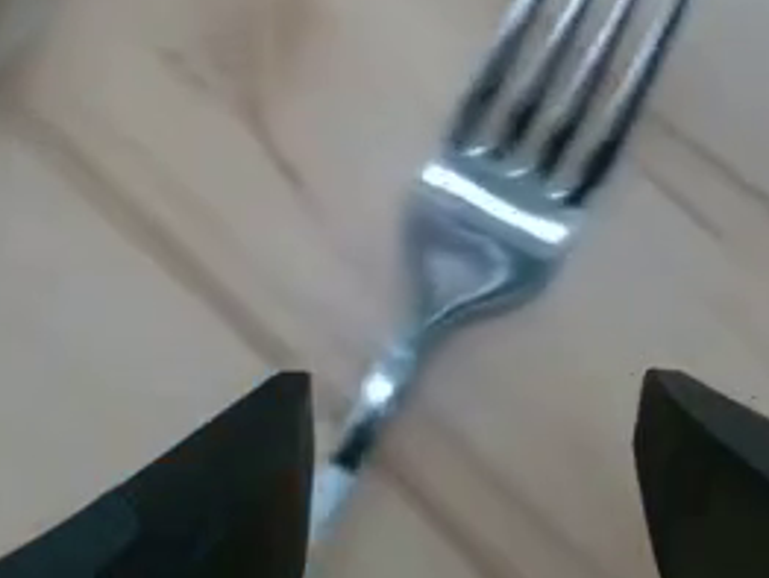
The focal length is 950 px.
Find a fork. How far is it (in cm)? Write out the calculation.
Pixel: (567, 42)
Endpoints: (421, 175), (565, 253)
Span in pixels = sqrt((565 - 421)^2 + (253 - 175)^2) = 164 px
Real span ≈ 2.7 cm
Depth = focal length * real span / span in pixels = 950 * 2.7 / 164 = 15.6 cm
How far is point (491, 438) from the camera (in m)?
0.146
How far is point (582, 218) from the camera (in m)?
0.156
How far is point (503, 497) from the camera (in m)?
0.144
